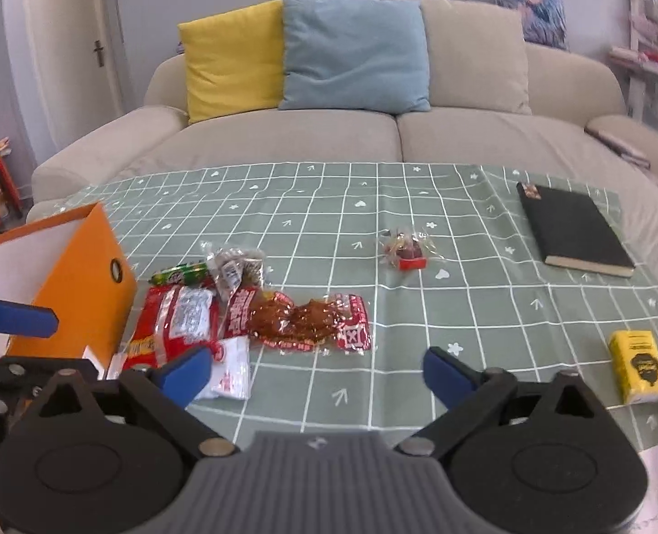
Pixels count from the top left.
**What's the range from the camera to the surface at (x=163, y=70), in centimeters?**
About 108.8 centimeters from the camera.

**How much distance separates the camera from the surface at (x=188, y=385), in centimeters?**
The surface at (x=188, y=385) sits about 10.1 centimeters away.

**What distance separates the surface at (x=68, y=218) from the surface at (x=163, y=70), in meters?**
Around 1.154 meters, point to point.

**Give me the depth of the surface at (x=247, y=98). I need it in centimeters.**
Approximately 97.4 centimeters.

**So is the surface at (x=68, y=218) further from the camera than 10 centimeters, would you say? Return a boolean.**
true

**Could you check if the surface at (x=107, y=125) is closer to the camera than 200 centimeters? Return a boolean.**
true

